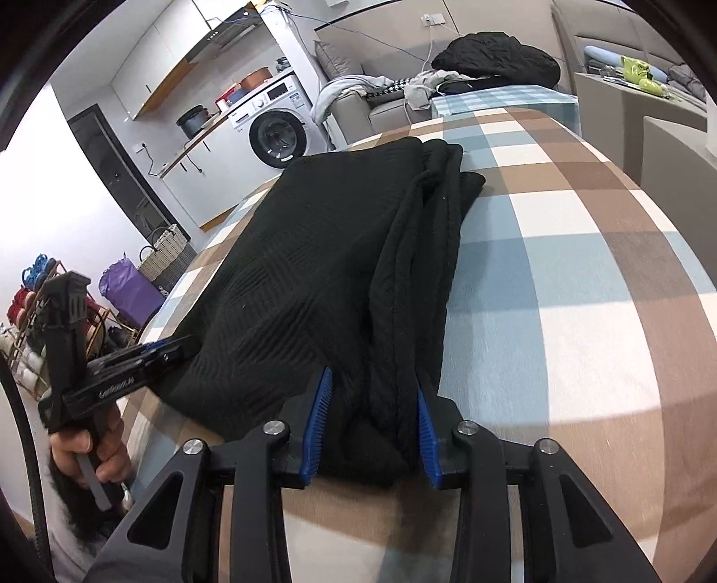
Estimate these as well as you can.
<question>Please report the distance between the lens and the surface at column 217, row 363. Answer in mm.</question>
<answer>166 mm</answer>
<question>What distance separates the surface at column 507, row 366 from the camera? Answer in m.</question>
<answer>0.122 m</answer>
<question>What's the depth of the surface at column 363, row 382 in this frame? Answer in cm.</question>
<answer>12.3 cm</answer>
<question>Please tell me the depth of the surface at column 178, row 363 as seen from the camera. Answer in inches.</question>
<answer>7.9 in</answer>
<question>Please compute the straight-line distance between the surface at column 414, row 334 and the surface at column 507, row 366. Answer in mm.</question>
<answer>50 mm</answer>
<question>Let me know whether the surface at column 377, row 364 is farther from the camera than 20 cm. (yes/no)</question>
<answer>No</answer>
